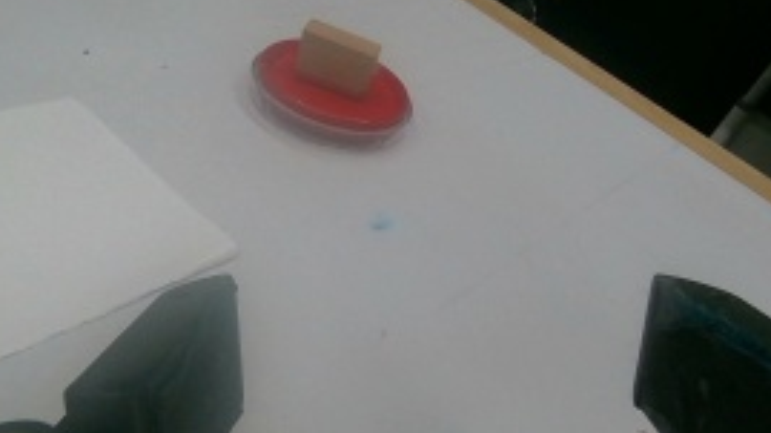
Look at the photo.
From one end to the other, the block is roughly 36 millimeters.
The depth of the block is 283 millimeters.
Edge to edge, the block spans 24 millimeters.
